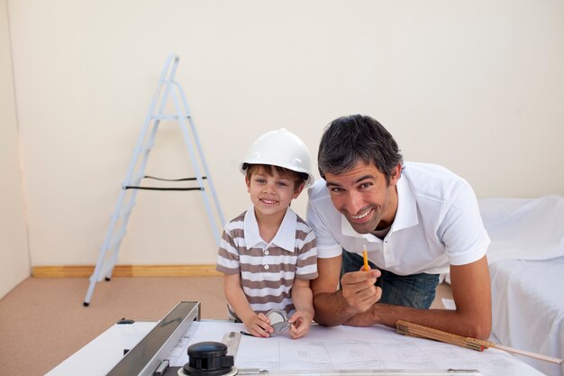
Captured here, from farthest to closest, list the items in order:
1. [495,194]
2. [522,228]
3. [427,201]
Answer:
[495,194]
[522,228]
[427,201]

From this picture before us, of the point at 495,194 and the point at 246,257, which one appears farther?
the point at 495,194

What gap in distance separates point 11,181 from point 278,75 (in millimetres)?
2030

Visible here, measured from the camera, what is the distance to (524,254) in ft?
9.43

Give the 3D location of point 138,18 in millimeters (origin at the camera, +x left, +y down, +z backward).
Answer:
(1026, -1209, -3799)

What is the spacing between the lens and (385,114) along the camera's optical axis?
3947mm

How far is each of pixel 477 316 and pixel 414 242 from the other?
0.32m

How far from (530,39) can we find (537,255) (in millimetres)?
1873

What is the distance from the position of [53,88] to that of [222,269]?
2.87 metres

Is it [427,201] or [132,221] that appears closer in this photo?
[427,201]

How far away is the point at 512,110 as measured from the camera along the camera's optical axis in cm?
397

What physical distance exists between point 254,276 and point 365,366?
56 cm

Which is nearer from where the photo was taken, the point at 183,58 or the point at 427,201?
the point at 427,201

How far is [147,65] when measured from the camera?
12.6 ft

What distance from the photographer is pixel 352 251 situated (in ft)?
5.78

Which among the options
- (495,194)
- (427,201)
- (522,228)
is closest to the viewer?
(427,201)

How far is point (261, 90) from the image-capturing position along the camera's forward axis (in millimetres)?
3902

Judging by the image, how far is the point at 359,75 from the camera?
3.92 meters

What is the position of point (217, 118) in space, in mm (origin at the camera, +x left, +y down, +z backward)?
(474, -510, -3912)

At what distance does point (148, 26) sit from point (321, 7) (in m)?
1.25

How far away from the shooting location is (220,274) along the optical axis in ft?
13.3

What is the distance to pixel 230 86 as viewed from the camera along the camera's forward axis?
12.8ft

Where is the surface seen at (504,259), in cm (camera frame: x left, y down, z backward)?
(-119, 38, -285)
